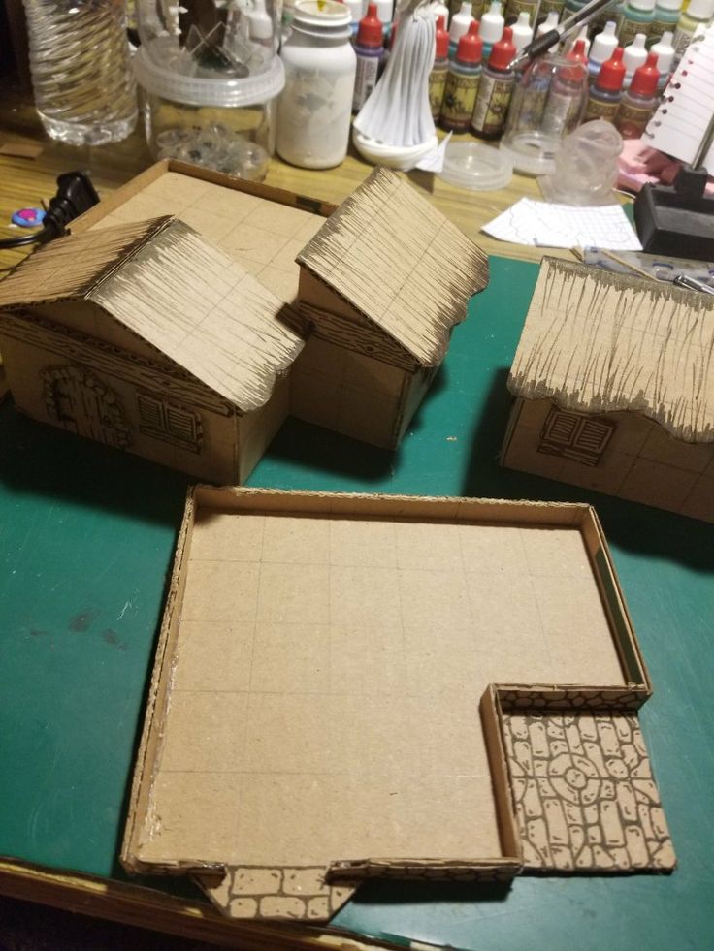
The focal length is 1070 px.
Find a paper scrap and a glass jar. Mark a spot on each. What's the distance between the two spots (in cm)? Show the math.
Paper scrap: at (565, 227), depth ≈ 63.8 cm
Glass jar: at (544, 112), depth ≈ 69.9 cm
Difference across the image ≈ 8.9 cm
Depth difference = 69.9 - 63.8 = 6.1 cm
Distance = √(difference across the image² + depth difference²) = √(8.9² + 6.1²) = 10.8 cm
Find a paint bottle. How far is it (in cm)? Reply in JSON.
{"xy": [495, 89], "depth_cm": 68.7}
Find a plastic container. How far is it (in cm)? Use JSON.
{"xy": [475, 167], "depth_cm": 67.8}
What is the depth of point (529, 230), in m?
0.631
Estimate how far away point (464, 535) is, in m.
0.475
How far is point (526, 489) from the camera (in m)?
0.502
